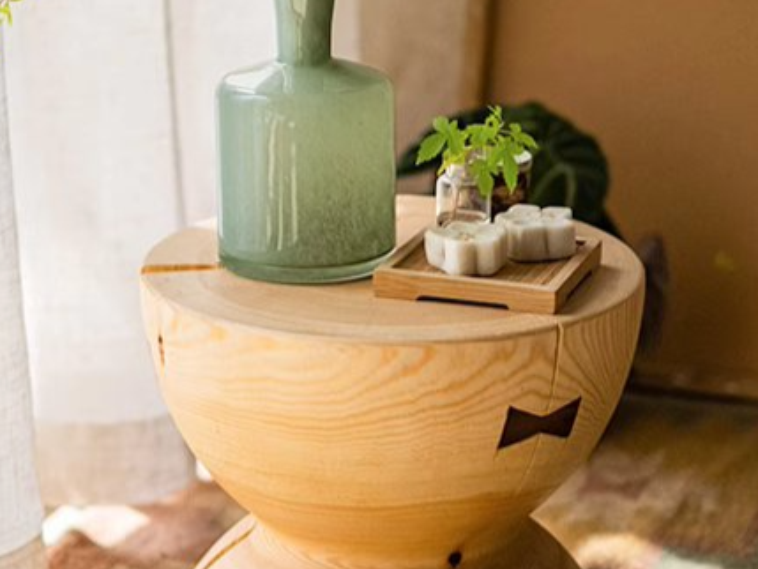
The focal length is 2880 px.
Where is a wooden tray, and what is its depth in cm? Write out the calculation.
Position in the image: (488, 290)
Endpoints: (373, 280), (596, 265)
Apparent size = √((596 - 373)² + (280 - 265)²) = 224 px
Actual size ≈ 16.7 cm
Depth = focal length · actual size / apparent size = 2880 · 16.7 / 224 = 214.7 cm
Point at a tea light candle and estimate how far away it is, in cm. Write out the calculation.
Position in the image: (467, 248)
Endpoints: (423, 244), (507, 251)
Apparent size = √((507 - 423)² + (251 - 244)²) = 84 px
Actual size ≈ 6.4 cm
Depth = focal length · actual size / apparent size = 2880 · 6.4 / 84 = 219.4 cm
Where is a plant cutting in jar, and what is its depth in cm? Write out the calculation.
Position in the image: (479, 149)
Endpoints: (419, 144), (530, 154)
Apparent size = √((530 - 419)² + (154 - 144)²) = 111 px
Actual size ≈ 8.6 cm
Depth = focal length · actual size / apparent size = 2880 · 8.6 / 111 = 223.1 cm
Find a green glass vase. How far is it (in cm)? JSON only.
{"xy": [304, 152], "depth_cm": 219.0}
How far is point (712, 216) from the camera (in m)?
3.169
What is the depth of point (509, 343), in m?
2.085
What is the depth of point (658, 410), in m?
3.138
